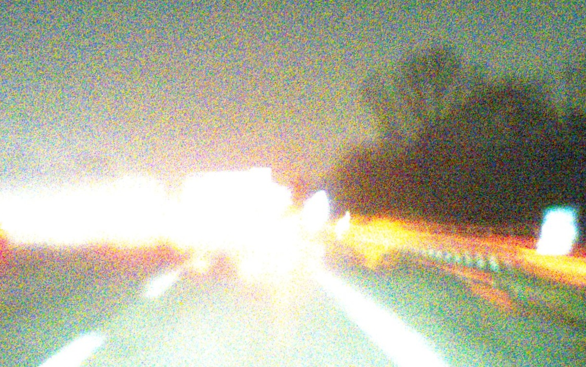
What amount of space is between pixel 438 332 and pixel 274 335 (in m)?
2.29

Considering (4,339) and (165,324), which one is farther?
(165,324)

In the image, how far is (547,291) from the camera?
15951 mm

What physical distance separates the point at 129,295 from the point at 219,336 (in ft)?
19.3

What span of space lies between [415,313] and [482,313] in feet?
3.65

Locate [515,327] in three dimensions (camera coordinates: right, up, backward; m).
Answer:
(3.22, -1.99, -12.14)

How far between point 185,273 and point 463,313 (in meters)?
9.49

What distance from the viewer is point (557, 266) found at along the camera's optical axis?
59.5 feet

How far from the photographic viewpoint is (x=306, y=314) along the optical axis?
523 inches

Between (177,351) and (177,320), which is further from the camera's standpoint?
(177,320)

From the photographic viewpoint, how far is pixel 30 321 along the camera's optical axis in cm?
1163

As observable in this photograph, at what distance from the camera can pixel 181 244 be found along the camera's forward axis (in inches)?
2011

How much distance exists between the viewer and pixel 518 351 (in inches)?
391

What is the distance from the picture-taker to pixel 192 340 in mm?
10143

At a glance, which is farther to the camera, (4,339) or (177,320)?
(177,320)

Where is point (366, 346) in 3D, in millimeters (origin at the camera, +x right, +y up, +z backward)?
(877, -1845, -9952)

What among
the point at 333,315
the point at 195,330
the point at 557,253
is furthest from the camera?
the point at 557,253

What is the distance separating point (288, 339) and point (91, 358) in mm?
2583

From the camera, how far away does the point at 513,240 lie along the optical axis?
18.3 metres

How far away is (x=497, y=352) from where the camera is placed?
31.7 ft

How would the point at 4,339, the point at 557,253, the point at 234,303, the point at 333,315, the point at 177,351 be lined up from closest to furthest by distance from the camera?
the point at 177,351 < the point at 4,339 < the point at 333,315 < the point at 234,303 < the point at 557,253

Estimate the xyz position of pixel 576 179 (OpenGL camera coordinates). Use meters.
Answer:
(6.08, 0.08, -18.07)

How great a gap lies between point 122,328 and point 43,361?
2.19 metres
